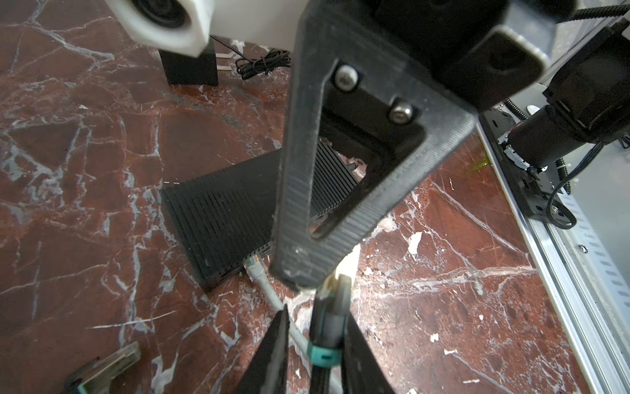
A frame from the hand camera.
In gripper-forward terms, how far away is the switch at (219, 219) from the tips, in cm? 6.4 cm.
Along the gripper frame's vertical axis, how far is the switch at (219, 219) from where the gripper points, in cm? Up: 0.9 cm.
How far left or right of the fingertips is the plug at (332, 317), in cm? Right: 0.7 cm.
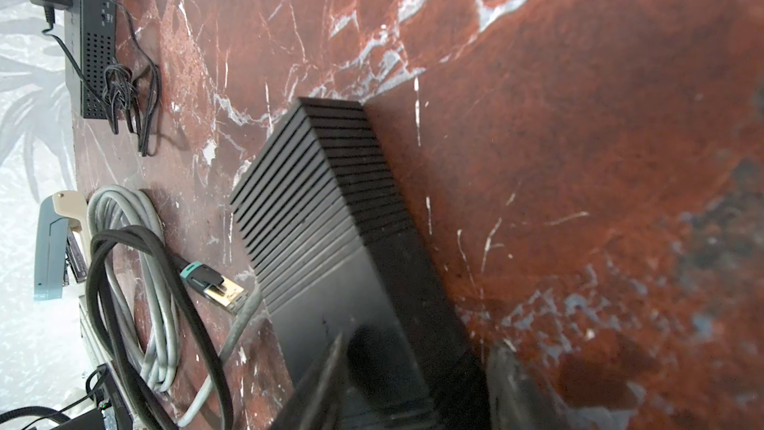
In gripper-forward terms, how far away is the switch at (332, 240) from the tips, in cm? 1.8 cm.
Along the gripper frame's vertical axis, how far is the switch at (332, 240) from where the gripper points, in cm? Up: 2.6 cm.
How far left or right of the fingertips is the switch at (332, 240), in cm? Left: 2.3 cm.
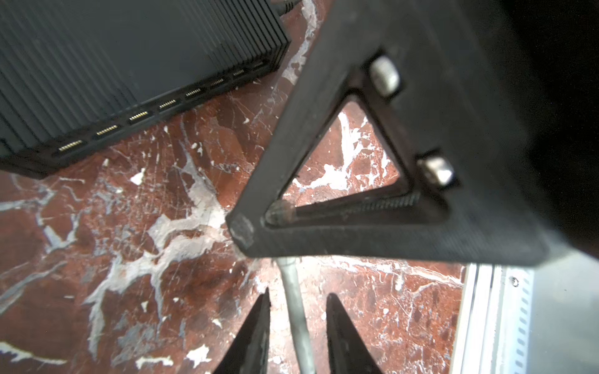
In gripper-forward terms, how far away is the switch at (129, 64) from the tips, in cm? 4.3 cm.
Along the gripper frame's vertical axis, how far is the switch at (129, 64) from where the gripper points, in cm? Up: 9.1 cm.
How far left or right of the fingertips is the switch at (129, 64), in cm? Left: 7.2 cm.
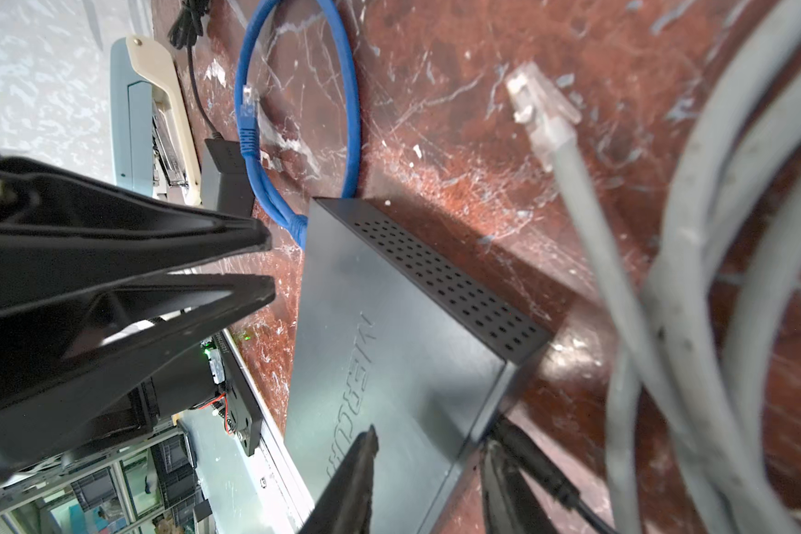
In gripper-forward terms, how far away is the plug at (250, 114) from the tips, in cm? 14.7 cm.
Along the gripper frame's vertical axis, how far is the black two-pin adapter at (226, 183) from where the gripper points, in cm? Up: 4.1 cm.
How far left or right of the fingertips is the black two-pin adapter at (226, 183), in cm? Left: 13.0 cm.
